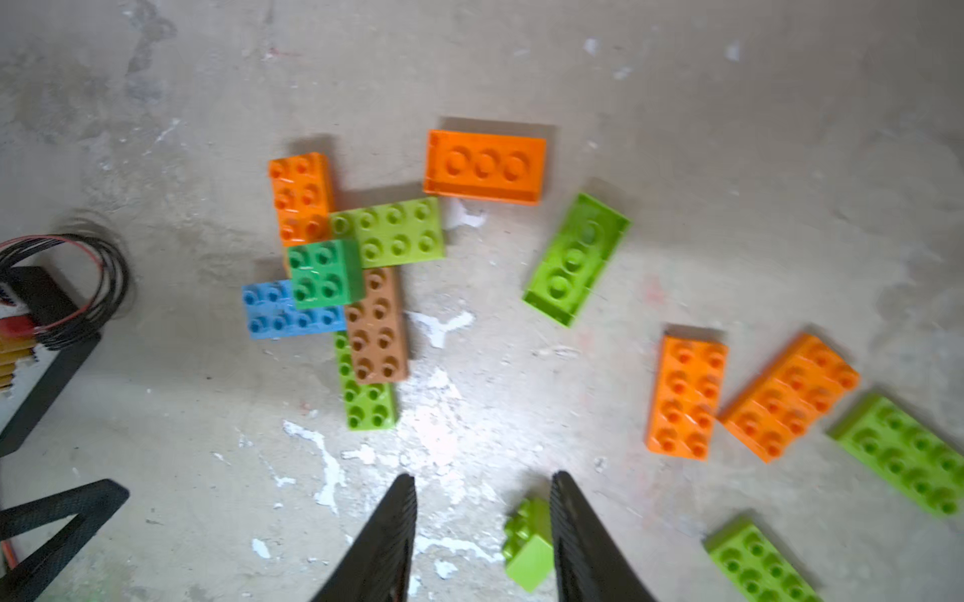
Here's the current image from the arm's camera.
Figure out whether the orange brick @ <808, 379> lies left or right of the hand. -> Right
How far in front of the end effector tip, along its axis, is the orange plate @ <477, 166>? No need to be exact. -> Approx. 13 cm
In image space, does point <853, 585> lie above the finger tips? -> No
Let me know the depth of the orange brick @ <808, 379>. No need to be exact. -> Approx. 18 cm
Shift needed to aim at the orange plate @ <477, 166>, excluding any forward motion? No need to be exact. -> Left by 0 cm, up by 7 cm
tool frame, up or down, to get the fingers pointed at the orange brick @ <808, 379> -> Down
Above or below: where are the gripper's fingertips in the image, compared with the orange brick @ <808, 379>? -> Below
